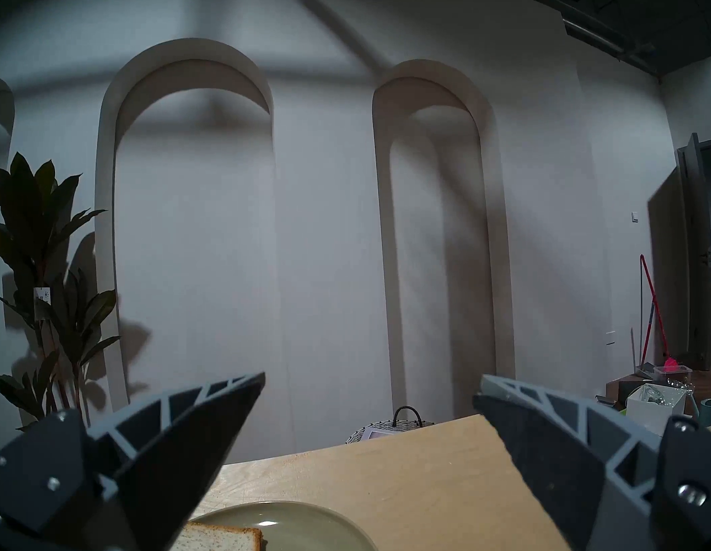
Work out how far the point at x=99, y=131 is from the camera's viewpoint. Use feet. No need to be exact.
4 ft
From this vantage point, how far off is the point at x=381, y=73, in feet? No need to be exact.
6 ft
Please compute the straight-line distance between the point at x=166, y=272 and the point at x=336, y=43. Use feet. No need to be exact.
5 ft
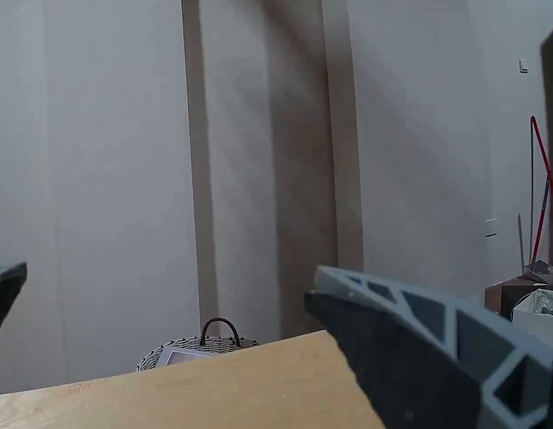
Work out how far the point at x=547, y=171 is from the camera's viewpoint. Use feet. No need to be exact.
10 ft
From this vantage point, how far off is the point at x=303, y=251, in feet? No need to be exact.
7 ft
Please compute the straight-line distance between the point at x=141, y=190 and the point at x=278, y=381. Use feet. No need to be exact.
4 ft
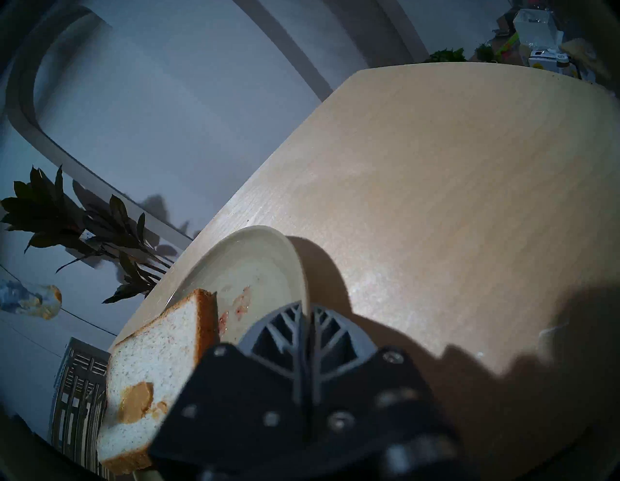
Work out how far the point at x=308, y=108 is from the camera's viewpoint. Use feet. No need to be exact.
4 ft
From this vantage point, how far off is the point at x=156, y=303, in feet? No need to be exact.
1 ft
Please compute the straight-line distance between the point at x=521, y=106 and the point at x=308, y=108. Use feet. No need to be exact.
5 ft
